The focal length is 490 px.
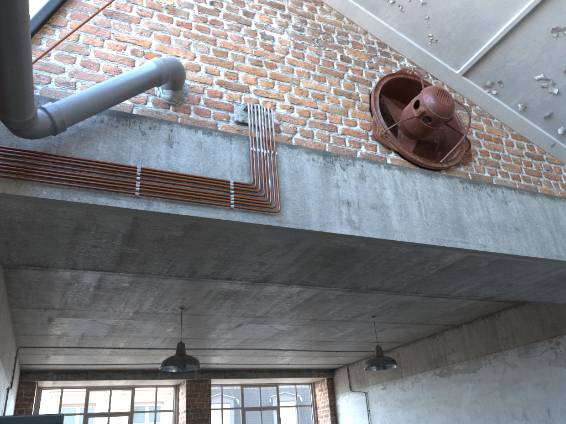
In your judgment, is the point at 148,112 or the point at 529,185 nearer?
the point at 148,112

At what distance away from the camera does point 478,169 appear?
4.44 m

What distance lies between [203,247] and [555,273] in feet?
10.7

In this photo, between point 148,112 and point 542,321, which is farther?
point 542,321

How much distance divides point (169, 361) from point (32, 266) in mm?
2785

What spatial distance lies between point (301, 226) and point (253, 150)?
600 millimetres

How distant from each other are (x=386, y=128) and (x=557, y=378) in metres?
4.86

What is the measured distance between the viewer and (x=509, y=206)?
4211 mm

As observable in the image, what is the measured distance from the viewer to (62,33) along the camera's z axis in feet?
10.7

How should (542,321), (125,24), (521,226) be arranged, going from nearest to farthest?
1. (125,24)
2. (521,226)
3. (542,321)

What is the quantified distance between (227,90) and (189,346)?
19.6ft

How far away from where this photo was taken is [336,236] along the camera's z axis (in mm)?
3370

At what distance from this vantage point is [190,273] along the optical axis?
3824mm

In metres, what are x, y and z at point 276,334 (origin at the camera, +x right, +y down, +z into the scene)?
(-0.11, 2.04, 8.12)

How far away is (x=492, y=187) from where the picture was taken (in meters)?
4.23

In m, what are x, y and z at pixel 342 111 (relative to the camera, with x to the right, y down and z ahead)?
(0.49, -0.83, 4.03)

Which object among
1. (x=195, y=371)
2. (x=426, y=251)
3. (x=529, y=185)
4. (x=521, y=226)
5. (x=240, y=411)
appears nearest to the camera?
(x=426, y=251)

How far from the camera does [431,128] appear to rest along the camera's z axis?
4178 mm

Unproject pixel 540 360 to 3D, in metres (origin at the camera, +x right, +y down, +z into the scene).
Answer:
(3.64, 2.09, 6.91)

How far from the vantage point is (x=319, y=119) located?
3.88m

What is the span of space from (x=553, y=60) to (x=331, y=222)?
266 centimetres

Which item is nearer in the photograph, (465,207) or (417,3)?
(465,207)

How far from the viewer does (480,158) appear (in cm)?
452
